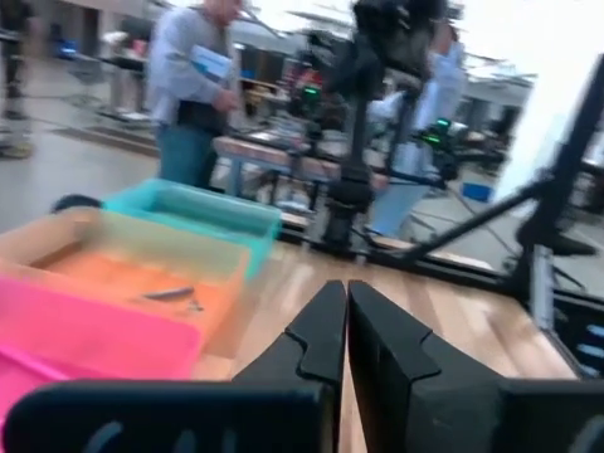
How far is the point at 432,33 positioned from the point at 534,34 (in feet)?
13.936

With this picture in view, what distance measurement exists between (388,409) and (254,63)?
181.07 inches

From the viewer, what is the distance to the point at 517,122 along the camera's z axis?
4114mm

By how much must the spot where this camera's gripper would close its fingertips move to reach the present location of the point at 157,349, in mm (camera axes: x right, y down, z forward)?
(-141, 89, 254)

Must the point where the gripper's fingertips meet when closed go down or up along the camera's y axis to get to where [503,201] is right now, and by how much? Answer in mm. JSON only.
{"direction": "up", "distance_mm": 64}

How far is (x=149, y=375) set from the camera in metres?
0.371

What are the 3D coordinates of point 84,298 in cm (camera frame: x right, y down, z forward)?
(-19.2, 6.4, 36.4)

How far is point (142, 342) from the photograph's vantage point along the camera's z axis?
364mm

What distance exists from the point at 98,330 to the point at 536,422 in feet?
1.300

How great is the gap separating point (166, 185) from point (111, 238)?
23.0 cm

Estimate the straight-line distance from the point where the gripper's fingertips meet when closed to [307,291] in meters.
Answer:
0.510

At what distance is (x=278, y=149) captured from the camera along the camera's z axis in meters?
1.815

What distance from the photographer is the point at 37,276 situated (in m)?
0.395

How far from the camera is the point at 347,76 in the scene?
599 millimetres

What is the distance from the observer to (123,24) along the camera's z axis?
4.749 m

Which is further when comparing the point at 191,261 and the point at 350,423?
the point at 191,261

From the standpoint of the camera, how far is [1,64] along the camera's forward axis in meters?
3.723

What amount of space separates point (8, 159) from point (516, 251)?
4041 millimetres

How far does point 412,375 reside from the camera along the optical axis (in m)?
0.060

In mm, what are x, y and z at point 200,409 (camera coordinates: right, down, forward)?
(-9, 16, 35)

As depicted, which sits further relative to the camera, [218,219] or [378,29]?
[218,219]

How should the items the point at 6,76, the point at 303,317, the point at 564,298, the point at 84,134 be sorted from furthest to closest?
the point at 84,134 → the point at 6,76 → the point at 564,298 → the point at 303,317

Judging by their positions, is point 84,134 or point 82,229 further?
point 84,134

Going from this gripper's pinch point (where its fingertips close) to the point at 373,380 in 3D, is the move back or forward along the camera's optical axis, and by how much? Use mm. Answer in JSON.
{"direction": "back", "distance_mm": 30}

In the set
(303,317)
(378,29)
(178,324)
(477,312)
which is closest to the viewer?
(303,317)

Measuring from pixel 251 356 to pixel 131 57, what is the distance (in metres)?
4.923

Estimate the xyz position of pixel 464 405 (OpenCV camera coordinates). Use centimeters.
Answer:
(1.8, 2.0, 4.4)
